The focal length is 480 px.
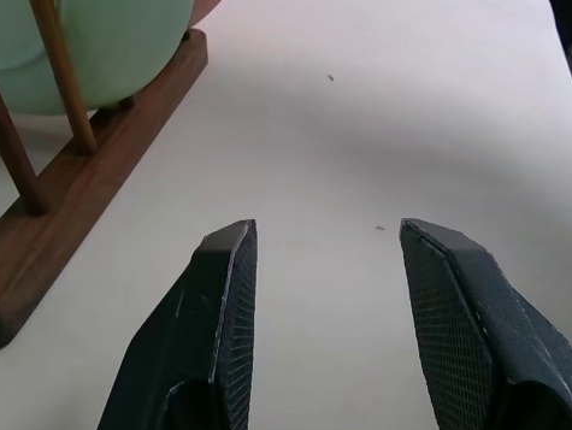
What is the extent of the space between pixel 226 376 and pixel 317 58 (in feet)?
0.967

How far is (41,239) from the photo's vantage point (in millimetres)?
186

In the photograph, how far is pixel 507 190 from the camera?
0.248 metres

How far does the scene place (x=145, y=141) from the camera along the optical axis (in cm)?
25.0

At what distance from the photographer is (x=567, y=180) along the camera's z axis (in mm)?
258

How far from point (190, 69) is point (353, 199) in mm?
135

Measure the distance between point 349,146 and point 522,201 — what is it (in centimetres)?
9.3

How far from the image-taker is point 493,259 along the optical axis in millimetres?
79

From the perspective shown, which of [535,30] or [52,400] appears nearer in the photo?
[52,400]

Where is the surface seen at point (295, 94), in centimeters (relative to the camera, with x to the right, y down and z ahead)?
(0.6, -7.5, 29.6)

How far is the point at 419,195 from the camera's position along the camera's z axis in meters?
0.240

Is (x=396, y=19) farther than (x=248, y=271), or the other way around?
(x=396, y=19)

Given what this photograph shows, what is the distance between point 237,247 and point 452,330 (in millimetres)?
38

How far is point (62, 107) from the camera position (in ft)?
0.702

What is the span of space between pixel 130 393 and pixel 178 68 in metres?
0.245

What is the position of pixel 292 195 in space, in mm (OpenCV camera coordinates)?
(3, -10, 235)

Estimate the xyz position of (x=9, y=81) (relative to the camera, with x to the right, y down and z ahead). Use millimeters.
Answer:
(-122, -59, 207)

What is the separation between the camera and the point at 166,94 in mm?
266

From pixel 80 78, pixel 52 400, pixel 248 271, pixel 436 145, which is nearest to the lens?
pixel 248 271

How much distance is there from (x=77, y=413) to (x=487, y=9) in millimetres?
427

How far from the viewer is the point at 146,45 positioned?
0.192 metres

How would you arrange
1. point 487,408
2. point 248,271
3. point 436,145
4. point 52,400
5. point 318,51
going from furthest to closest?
point 318,51
point 436,145
point 52,400
point 248,271
point 487,408

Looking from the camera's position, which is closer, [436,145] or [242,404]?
[242,404]
